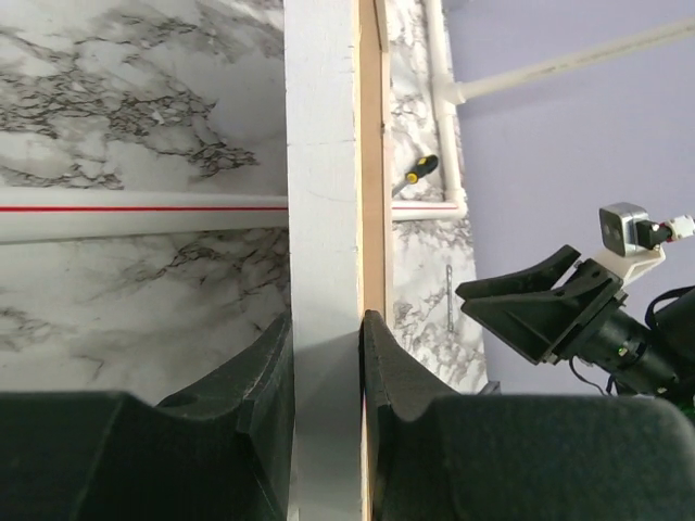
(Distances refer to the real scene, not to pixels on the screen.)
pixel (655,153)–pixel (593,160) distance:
3.5 inches.
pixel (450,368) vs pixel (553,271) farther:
Pixel (450,368).
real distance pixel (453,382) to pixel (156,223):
21.6 inches.
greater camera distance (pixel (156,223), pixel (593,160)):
Pixel (593,160).
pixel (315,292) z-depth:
4.8 inches.
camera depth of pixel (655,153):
26.8 inches.
